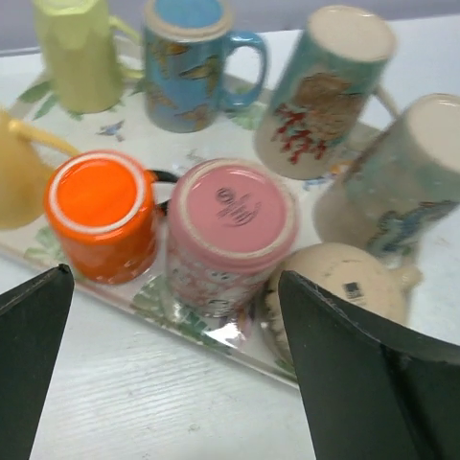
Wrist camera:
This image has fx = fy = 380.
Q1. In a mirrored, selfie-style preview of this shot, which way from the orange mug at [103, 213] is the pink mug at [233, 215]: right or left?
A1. left

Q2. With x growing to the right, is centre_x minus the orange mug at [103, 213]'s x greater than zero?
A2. yes

